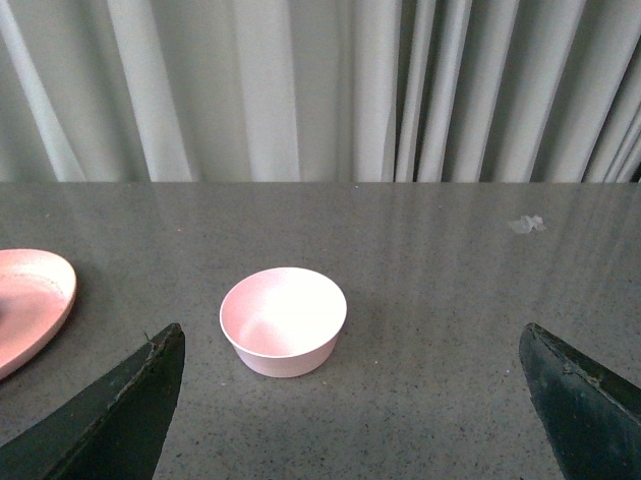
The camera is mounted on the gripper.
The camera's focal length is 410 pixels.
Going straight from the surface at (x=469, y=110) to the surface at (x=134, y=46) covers 0.513 m.
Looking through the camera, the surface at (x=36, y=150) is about 0.716 m away.
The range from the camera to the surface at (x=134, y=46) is 0.587 m.
